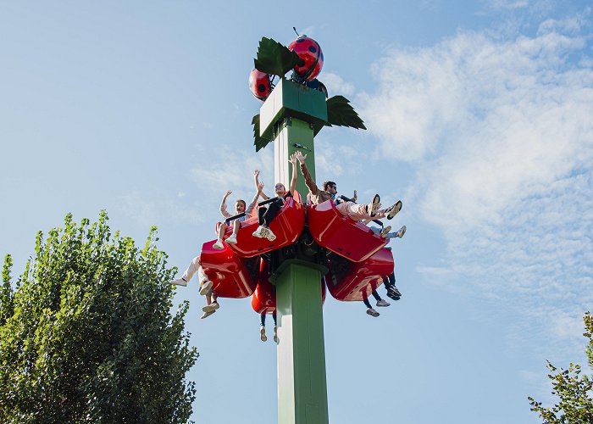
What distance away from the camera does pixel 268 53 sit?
10.9m

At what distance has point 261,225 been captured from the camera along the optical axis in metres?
8.61

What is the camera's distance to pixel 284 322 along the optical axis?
8.84 metres

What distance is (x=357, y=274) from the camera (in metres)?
9.50

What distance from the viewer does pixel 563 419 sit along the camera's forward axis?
12461 millimetres

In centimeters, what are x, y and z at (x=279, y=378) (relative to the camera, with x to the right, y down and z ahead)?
(-21, 204, 855)

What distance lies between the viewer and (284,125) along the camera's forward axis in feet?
35.1

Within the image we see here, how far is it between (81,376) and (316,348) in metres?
4.18

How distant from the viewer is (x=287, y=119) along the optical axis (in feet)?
35.2

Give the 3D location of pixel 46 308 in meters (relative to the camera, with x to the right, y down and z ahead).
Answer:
(-3.99, 1.53, 11.09)

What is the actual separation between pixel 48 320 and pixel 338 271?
4.60 m

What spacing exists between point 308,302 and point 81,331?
4010 mm

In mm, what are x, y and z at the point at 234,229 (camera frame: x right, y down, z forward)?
(-776, 217, 8680)

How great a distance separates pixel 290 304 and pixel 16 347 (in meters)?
4.60

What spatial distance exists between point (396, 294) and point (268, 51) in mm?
4250

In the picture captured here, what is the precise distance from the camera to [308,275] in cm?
920

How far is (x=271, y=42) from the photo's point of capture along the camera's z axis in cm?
1077

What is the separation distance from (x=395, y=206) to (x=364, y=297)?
2.29 m

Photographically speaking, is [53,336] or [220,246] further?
[53,336]

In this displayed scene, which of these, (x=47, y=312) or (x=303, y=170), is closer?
(x=303, y=170)

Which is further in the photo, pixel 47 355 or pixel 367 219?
pixel 47 355
